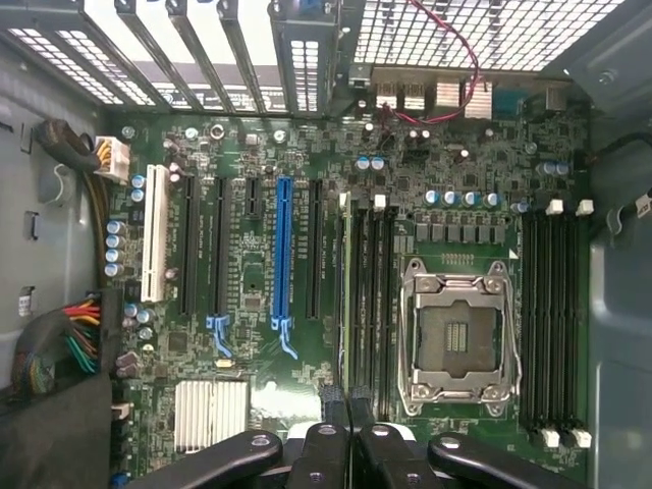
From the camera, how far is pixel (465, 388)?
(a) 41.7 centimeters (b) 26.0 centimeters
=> b
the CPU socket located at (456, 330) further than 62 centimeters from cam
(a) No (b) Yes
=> a
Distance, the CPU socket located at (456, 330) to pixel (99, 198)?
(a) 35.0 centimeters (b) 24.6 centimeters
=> b
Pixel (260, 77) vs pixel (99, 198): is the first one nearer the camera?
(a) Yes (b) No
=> a
